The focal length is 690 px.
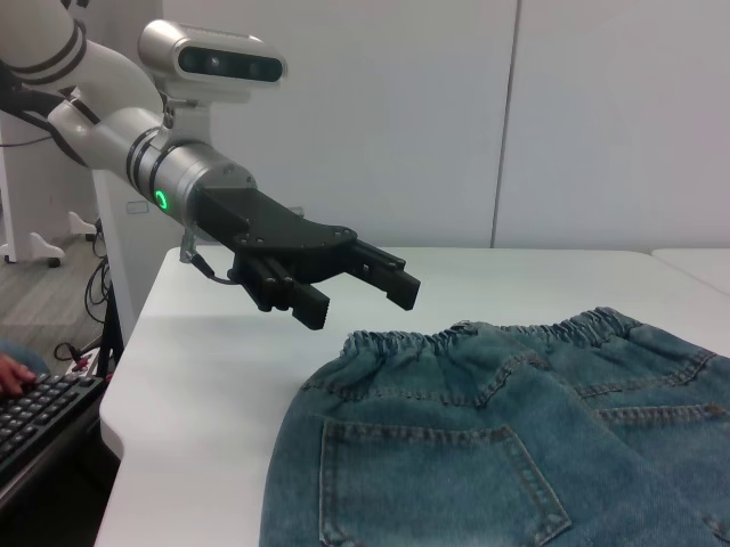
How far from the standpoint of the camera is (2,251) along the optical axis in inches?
113.88

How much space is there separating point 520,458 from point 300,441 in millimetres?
130

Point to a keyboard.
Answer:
(34, 411)

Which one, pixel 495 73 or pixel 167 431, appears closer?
pixel 167 431

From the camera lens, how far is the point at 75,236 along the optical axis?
3.39 m

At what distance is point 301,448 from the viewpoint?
0.40m

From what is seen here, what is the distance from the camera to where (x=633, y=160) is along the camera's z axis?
2.877 feet

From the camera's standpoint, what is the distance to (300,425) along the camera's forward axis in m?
0.43

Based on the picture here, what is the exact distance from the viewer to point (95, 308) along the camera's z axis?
2569 mm

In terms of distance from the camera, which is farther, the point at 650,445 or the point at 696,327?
the point at 696,327

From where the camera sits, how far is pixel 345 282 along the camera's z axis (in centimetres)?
71.8

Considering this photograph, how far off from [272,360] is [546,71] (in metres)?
0.51

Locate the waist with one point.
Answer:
(502,335)

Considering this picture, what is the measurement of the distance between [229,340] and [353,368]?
0.12 meters

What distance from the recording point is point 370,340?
1.746ft

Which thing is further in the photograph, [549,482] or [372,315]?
[372,315]

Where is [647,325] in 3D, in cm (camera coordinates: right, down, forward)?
(23.5, 4.3, 59.5)

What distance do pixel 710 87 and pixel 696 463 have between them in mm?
608

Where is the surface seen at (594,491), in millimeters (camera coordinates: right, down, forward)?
(118, 115, 370)
